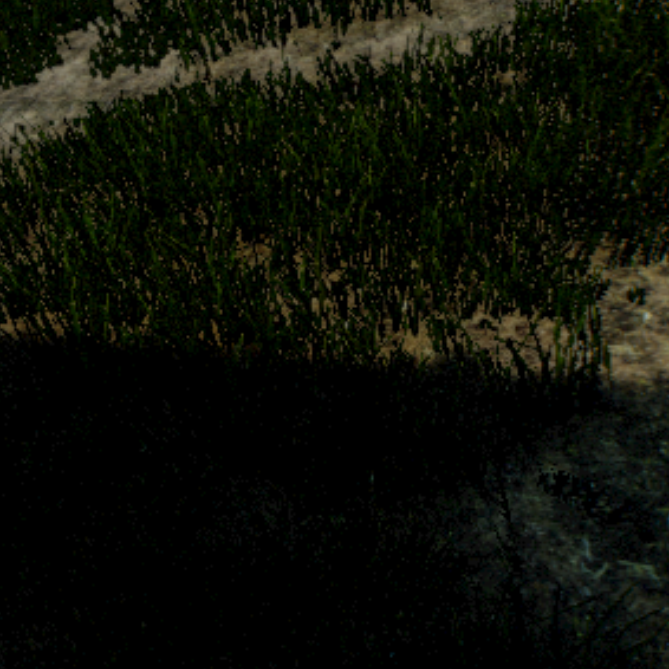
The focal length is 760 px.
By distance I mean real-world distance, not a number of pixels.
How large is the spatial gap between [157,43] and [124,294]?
3678 millimetres

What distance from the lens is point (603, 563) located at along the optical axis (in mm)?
2752

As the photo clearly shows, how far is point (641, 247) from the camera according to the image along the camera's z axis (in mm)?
3781

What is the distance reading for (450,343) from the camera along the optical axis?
354cm

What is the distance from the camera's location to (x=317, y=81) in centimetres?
520

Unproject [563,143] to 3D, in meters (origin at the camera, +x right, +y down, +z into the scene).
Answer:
(1.12, -1.01, 4.16)

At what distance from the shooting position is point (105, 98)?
5927mm

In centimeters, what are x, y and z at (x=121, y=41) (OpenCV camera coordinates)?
(-195, -266, 647)

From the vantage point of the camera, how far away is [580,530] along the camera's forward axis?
284cm

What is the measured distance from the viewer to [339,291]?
3.79m

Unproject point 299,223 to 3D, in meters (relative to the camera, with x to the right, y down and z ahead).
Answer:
(-0.22, -0.59, 3.92)

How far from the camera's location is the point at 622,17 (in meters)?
4.87

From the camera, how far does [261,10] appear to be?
20.6 ft
